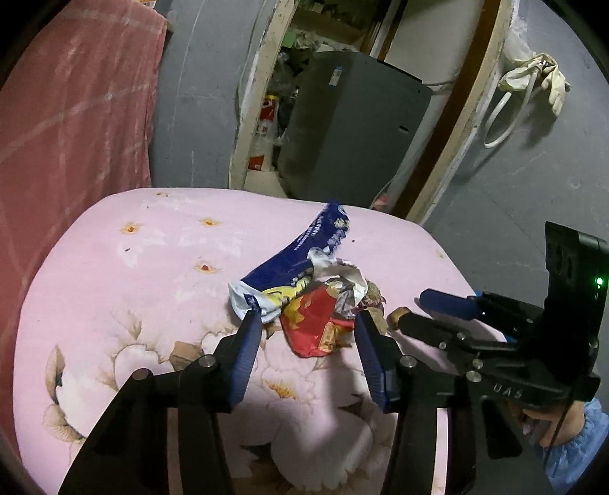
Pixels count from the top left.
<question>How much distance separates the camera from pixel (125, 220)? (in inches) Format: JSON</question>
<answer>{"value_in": 5.9}</answer>
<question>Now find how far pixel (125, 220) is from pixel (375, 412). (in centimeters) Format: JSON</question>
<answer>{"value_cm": 22.5}</answer>
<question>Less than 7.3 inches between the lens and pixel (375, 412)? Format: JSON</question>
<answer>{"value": true}</answer>
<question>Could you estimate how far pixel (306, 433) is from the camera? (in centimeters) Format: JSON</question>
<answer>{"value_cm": 8.9}</answer>
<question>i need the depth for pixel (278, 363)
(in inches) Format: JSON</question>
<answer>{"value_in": 4.8}</answer>
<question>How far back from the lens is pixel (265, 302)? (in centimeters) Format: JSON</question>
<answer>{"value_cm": 12.7}</answer>
